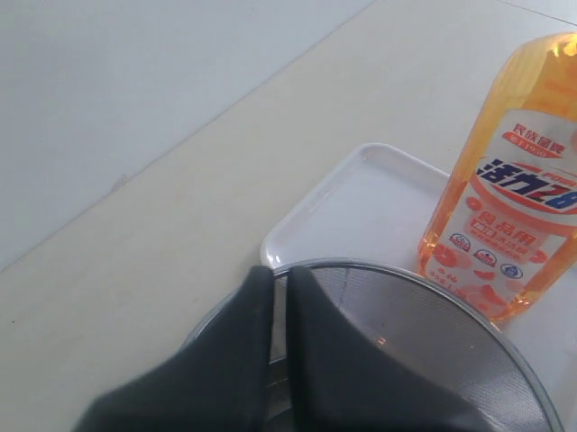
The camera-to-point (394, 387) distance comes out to 3 inches.
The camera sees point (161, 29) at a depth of 16 inches.
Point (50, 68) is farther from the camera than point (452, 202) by 2 inches.
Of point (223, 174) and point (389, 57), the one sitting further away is point (389, 57).
